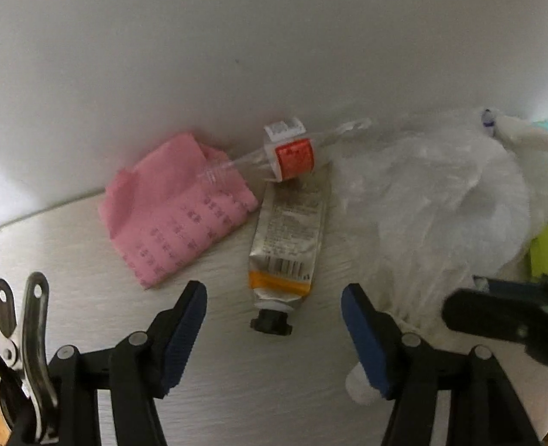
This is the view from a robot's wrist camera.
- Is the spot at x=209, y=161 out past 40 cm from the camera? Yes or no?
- No
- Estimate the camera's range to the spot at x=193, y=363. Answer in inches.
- 5.5 in
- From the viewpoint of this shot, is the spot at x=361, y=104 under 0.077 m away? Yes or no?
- No
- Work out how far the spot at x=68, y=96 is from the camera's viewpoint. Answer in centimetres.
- 9.3 cm
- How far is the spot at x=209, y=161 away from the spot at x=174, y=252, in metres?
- 0.062 m
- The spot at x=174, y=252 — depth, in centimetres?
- 15.6 cm
